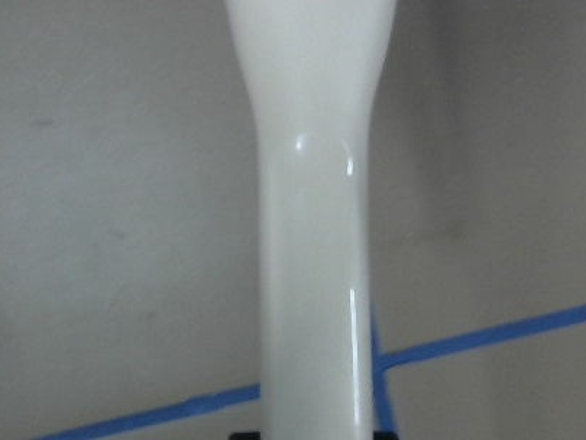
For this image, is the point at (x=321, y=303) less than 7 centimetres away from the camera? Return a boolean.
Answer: false
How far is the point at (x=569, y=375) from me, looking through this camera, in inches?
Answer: approx. 14.7 inches
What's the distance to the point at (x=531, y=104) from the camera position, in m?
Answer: approx. 0.327 metres
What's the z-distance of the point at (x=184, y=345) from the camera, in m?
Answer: approx. 0.348 metres
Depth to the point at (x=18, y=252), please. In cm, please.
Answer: approx. 32.6 centimetres
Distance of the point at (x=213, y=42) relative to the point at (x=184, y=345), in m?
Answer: approx. 0.153 metres
